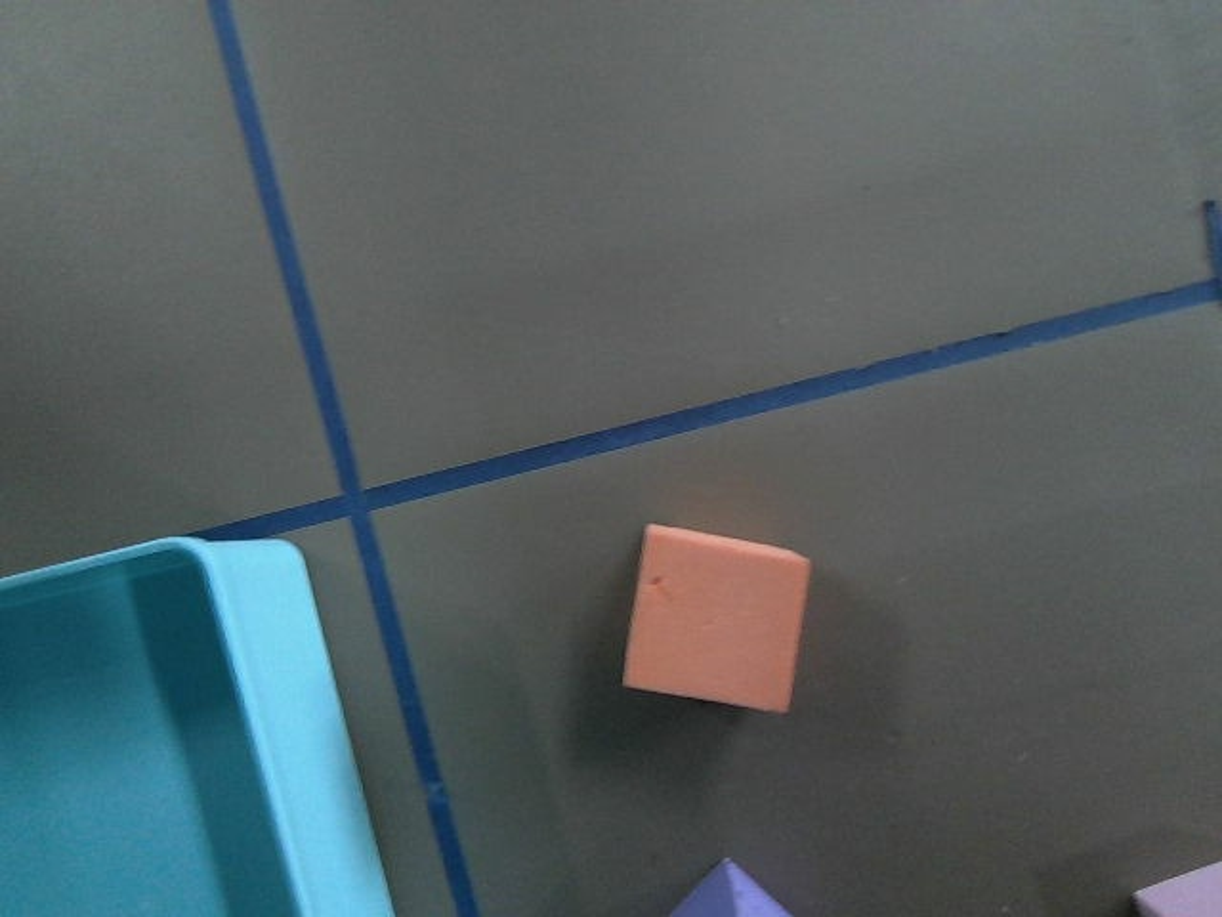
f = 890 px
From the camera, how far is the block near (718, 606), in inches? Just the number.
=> 13.1
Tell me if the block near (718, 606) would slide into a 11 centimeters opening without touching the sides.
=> yes
